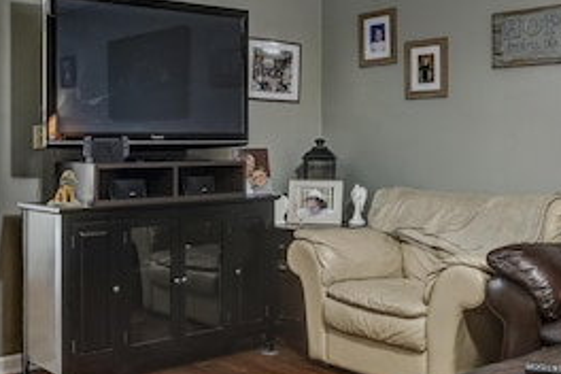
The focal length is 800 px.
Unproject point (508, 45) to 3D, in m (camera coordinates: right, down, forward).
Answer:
(1.18, -0.74, 4.30)

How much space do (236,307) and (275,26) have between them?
1800 mm

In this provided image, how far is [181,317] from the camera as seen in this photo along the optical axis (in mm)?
3991

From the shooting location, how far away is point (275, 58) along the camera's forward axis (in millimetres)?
4957

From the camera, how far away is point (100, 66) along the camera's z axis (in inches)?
151

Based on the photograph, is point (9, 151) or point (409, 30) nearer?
point (9, 151)

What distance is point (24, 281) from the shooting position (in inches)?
150

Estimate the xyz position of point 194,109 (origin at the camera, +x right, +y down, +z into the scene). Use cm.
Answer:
(-47, -42, 428)

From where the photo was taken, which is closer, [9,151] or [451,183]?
[9,151]

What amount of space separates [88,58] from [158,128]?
546mm

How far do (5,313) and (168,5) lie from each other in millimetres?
1764

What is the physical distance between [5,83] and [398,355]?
7.40 ft

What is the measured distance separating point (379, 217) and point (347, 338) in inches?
34.7

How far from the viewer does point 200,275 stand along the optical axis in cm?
405

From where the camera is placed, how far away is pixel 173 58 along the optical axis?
4.15 metres

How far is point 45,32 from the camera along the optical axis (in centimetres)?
359

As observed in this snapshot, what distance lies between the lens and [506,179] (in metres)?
4.35

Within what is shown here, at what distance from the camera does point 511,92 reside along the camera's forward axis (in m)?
4.32

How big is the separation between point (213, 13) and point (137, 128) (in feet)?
2.57

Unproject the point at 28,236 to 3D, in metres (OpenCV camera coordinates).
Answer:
(-1.20, 0.24, 3.73)
